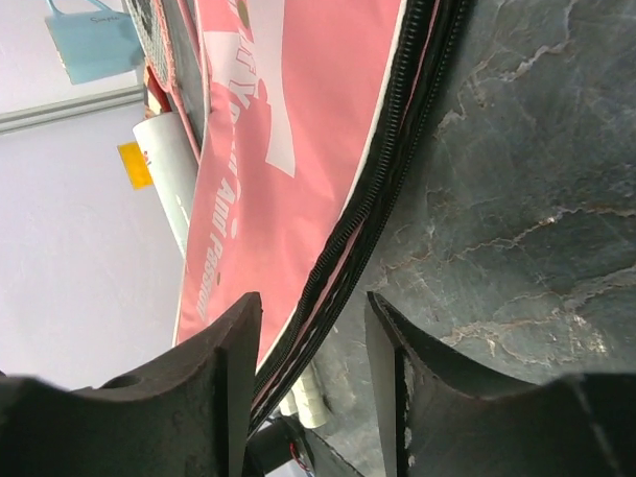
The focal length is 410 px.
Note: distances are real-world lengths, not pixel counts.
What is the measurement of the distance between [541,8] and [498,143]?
0.109ft

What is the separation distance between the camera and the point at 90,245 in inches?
35.32

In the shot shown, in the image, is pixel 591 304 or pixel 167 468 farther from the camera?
pixel 591 304

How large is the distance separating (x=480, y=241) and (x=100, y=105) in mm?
1017

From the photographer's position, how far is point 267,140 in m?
0.20

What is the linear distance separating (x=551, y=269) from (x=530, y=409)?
0.273 ft

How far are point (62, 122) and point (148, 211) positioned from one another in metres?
0.27

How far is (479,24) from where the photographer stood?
0.10 metres

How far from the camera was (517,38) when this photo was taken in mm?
97

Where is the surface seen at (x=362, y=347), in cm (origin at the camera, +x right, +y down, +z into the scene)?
(2.8, 6.9, 25.6)

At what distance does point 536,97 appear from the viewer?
0.10 metres

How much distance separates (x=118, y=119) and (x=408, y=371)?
40.82 inches

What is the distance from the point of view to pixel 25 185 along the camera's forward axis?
87.3 cm

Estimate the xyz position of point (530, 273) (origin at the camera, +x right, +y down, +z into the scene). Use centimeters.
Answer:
(6.2, 1.0, 11.8)

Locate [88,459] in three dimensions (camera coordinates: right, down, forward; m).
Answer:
(-0.024, 0.023, 0.042)

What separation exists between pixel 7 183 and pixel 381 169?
3.271ft

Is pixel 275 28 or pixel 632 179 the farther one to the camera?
pixel 275 28

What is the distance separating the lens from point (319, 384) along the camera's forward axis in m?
0.39

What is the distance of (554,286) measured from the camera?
0.369 ft

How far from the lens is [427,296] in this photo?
0.559 feet

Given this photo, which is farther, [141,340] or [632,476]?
[141,340]

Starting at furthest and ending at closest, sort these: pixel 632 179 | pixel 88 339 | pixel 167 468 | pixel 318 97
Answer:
pixel 88 339 → pixel 318 97 → pixel 632 179 → pixel 167 468

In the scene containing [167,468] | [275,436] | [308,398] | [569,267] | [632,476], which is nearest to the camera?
[632,476]
